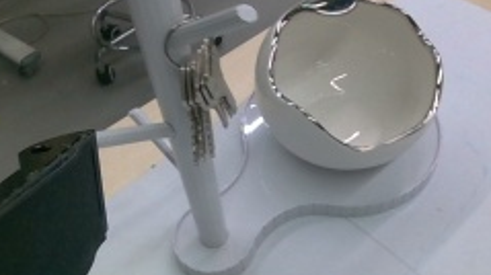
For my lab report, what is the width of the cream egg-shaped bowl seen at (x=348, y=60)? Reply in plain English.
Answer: The real-world width of the cream egg-shaped bowl seen at (x=348, y=60) is close to 0.125 m.
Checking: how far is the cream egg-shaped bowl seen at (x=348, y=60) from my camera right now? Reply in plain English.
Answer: Relative to the camera, the cream egg-shaped bowl seen at (x=348, y=60) sits at a depth of 0.364 m.
